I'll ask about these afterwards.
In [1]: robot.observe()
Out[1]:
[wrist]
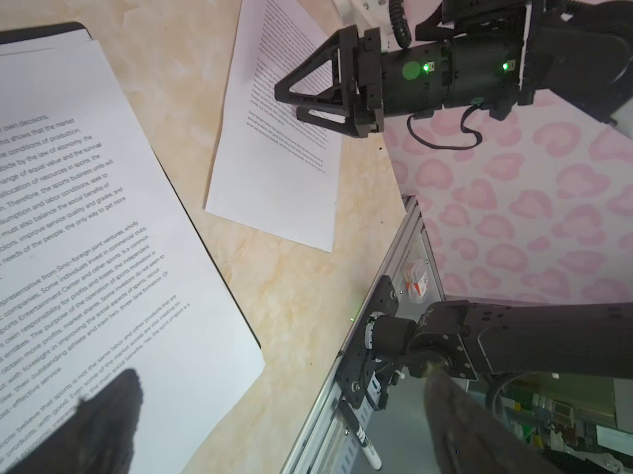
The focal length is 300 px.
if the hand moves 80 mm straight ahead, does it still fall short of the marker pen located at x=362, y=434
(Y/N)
Y.
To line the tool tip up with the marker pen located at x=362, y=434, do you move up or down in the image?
In image space, the end effector points at the marker pen located at x=362, y=434 after moving down.
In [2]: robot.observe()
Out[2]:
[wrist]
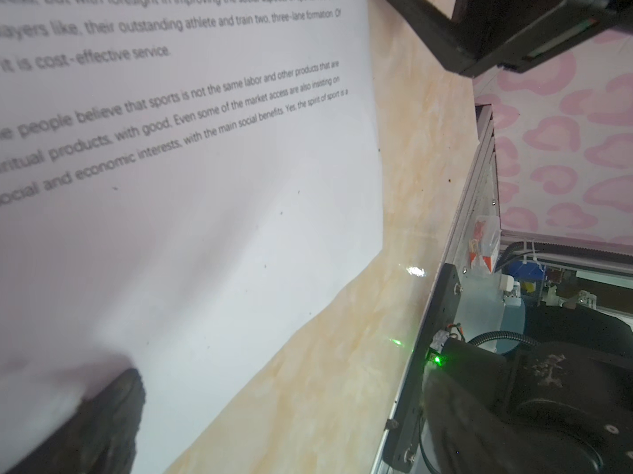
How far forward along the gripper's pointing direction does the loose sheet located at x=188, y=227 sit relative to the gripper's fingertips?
Along the gripper's pointing direction, the loose sheet located at x=188, y=227 lies ahead of the fingertips by 25 mm.
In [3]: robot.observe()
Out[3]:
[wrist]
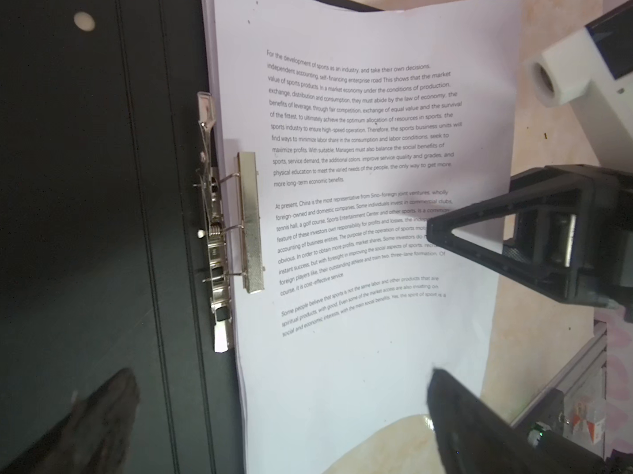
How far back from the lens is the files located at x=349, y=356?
The range from the camera to the files located at x=349, y=356 is 227 mm.
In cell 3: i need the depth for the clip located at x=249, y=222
The z-distance from the camera to the clip located at x=249, y=222 is 154 mm.
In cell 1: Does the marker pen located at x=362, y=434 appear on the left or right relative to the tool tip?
The marker pen located at x=362, y=434 lies to the gripper's right.
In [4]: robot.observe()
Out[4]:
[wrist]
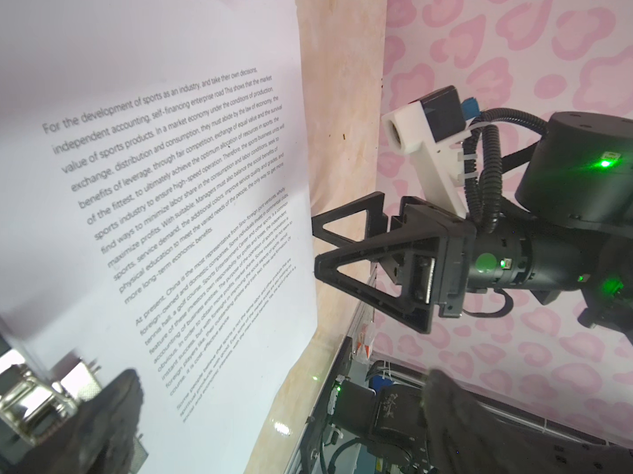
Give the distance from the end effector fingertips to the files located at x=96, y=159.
Measured from the fingertips, the files located at x=96, y=159 are 99 mm away.
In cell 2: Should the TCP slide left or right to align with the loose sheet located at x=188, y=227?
For alignment with the loose sheet located at x=188, y=227, the direction of travel is left.
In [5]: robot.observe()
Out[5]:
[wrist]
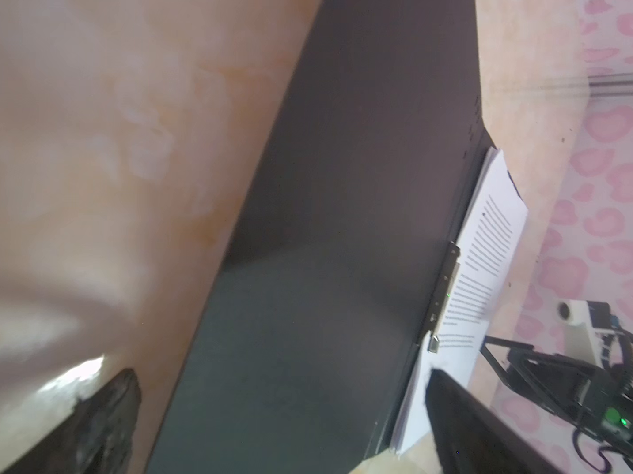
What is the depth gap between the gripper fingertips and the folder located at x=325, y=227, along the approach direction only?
Counting only the direction the gripper points, the folder located at x=325, y=227 is ahead of the jaw tips by 57 mm.
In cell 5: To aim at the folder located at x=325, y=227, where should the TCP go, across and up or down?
The gripper is lined up with the folder located at x=325, y=227 once it moves 22 mm to the right and 24 mm up.
